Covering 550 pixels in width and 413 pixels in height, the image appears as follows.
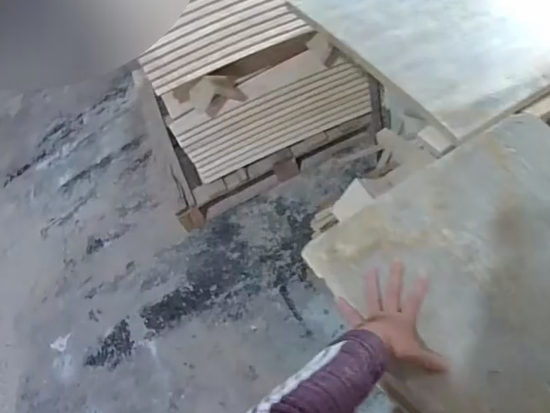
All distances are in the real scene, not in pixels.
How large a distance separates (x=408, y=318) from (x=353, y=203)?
42.5 centimetres

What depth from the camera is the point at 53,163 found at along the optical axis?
2300 millimetres

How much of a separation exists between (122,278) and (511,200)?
4.855 feet

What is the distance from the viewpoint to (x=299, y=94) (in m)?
1.54

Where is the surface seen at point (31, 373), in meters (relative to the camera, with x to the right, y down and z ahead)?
(-0.994, 0.621, 1.635)

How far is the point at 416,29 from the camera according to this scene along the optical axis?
35.84 inches

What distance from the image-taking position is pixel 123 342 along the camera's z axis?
1600 mm

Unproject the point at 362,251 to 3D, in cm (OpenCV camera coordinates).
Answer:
(12.5, 6.3, 66.9)

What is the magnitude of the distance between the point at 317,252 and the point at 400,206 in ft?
0.47

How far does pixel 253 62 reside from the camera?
1.47 metres

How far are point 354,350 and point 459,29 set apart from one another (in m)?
0.73

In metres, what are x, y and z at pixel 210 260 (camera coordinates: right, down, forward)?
(-0.234, 0.191, 1.707)

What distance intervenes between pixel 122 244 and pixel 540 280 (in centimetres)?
158.9

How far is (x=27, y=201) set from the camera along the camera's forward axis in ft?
7.16

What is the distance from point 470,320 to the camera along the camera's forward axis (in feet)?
1.90

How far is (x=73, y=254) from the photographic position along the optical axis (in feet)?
6.12

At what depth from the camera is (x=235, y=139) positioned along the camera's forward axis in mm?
1587

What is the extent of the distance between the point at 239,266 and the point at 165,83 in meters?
0.69
